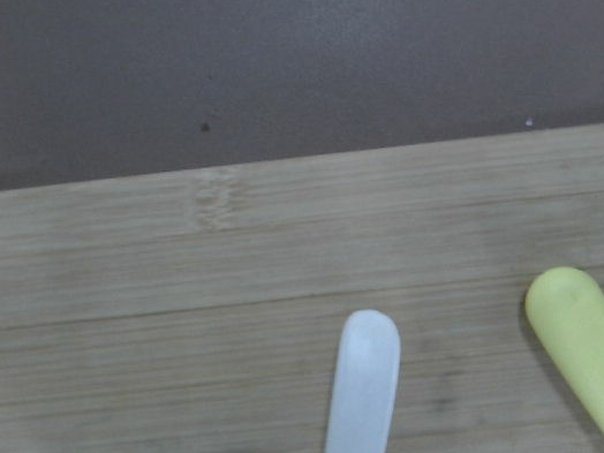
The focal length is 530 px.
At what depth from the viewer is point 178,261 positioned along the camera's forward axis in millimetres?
160

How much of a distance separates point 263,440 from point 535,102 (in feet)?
0.456

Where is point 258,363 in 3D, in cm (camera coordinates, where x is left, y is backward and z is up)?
(1.3, -16.0, -4.1)

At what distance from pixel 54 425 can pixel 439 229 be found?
0.130 m

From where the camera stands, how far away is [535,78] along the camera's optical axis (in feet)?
0.580

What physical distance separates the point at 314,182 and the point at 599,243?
87 mm

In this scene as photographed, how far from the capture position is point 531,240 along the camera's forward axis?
16.0 centimetres

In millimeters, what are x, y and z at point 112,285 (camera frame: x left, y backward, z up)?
(57, -160, -18)

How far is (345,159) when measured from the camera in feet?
0.527

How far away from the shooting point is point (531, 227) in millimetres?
160

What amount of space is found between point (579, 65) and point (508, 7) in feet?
0.098

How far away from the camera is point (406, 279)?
160mm

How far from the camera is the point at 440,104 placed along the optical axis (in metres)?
0.177

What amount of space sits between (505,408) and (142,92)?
0.152 m

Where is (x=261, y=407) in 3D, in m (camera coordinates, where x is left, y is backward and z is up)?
(0.012, -0.160, -0.055)

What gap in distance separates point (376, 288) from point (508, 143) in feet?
0.194

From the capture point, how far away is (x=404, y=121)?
0.581 feet

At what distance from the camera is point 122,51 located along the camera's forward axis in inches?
6.97
